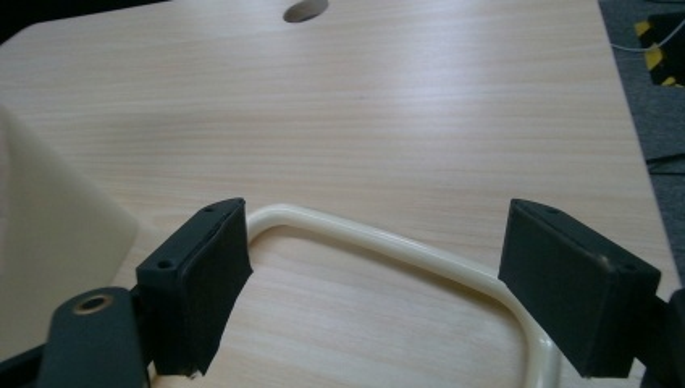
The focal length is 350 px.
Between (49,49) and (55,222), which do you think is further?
(49,49)

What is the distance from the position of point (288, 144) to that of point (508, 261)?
0.18 meters

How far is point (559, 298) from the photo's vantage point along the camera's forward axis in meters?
0.08

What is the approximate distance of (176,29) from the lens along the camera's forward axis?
1.365 feet

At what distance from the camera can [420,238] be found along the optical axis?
177mm

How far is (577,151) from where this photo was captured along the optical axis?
0.604ft

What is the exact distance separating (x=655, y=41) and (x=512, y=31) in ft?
4.28

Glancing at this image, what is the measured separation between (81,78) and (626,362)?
512 mm

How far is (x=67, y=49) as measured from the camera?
1.531 ft

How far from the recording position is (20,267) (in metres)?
0.16

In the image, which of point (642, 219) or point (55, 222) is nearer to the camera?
point (642, 219)

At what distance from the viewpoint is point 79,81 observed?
15.59 inches

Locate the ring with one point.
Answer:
(388, 243)

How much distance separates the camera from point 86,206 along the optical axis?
19.3cm

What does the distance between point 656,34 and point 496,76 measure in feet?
4.52

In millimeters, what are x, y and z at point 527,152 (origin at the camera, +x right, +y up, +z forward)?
(101, 22, 191)

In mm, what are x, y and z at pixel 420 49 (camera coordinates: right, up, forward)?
(61, 112, 272)

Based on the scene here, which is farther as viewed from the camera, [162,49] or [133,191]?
[162,49]
